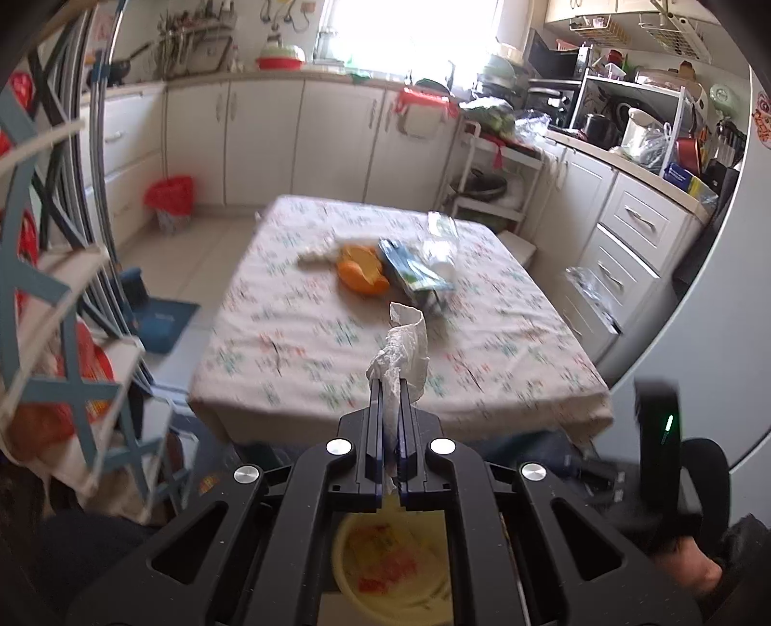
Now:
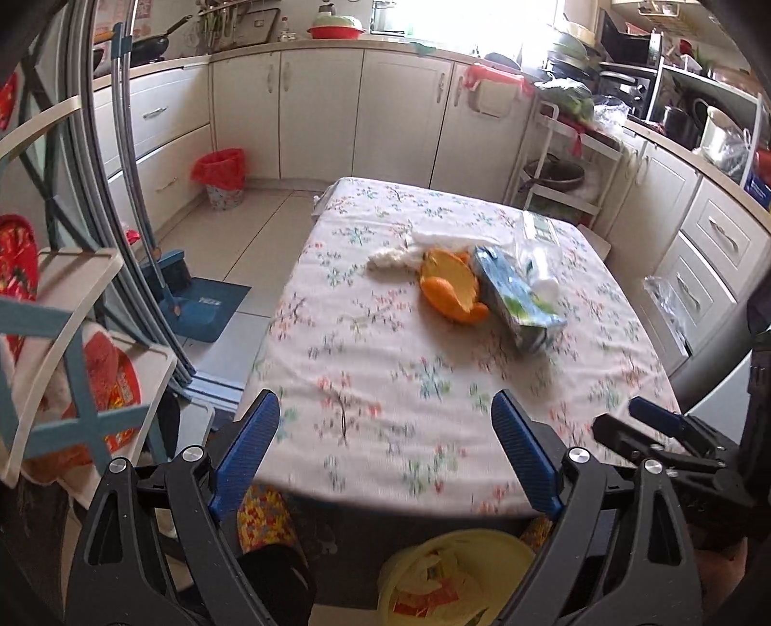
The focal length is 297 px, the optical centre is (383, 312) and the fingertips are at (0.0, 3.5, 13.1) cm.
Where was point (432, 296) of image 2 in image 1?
[345, 277]
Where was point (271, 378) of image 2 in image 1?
[223, 334]
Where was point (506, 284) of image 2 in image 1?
[404, 264]
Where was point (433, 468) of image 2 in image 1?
[346, 389]
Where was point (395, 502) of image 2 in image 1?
[318, 411]
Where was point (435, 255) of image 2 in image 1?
[350, 249]
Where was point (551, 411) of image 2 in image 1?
[448, 355]
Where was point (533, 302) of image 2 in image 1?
[427, 276]
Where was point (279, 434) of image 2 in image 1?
[230, 369]
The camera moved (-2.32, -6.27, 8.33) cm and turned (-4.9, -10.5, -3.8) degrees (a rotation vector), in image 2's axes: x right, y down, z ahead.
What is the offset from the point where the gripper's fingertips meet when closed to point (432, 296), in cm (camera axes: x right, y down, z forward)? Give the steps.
Match in image 1: (345, 277)
Lens distortion: small
Without the rotation = (345, 277) rotated by (4.9, 10.5, 3.8) degrees = (403, 250)
Parallax in y = 250 - 296 = -46 px
Pixels from centre = 250 - 312 = -62 px
Depth = (focal length * move down - pixels from centre * move ahead) / parallax = (297 * (-6.27) - (-62) * 8.33) / (-46) = (-1862.19 - (-516.46)) / (-46) = -1345.73 / (-46) = 29.3 cm
Right of the camera = (x - centre x) * depth / focal length = (432 - 383) * 29.3 / 297 = 4.8 cm
Down from the camera = (y - centre y) * depth / focal length = (296 - 312) * 29.3 / 297 = -1.6 cm
From the fingertips = (right, down, depth) - fingertips = (4.8, -1.6, 29.3) - (0.0, 3.5, 13.1) = (4.8, -5.1, 16.2) cm
Between the fingers? no
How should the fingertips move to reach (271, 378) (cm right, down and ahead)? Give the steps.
Match in image 1: (223, 334)
Lens distortion: significant, but it mostly cancels in the depth
Without the rotation = (223, 334) rotated by (4.9, 10.5, 3.8) degrees = (288, 300)
Parallax in y = 300 - 378 = -78 px
Pixels from centre = 300 - 312 = -12 px
Depth = (focal length * move down - pixels from centre * move ahead) / parallax = (297 * (-6.27) - (-12) * 8.33) / (-78) = (-1862.19 - (-99.96)) / (-78) = -1762.23 / (-78) = 22.6 cm
Right of the camera: about -9.1 cm
Down from the camera: about 5.4 cm
From the fingertips = (right, down, depth) - fingertips = (-9.1, 5.4, 22.6) - (0.0, 3.5, 13.1) = (-9.1, 1.9, 9.5) cm
Between the fingers? no
